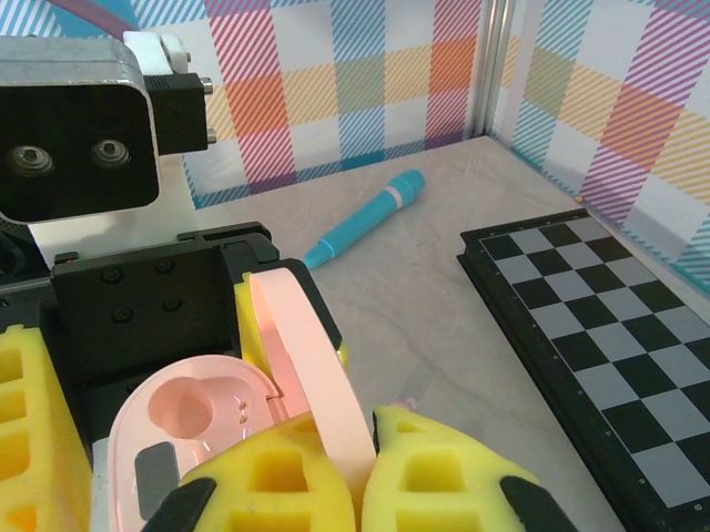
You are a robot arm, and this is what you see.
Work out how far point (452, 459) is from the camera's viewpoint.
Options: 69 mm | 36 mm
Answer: 69 mm
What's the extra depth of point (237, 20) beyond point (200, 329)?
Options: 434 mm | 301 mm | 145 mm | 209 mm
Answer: 434 mm
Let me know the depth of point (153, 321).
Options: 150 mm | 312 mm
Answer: 150 mm
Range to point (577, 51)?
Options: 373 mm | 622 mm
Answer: 622 mm
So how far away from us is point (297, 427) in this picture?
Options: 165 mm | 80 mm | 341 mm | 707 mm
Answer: 80 mm
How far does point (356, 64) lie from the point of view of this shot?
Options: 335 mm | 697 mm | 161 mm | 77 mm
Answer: 697 mm
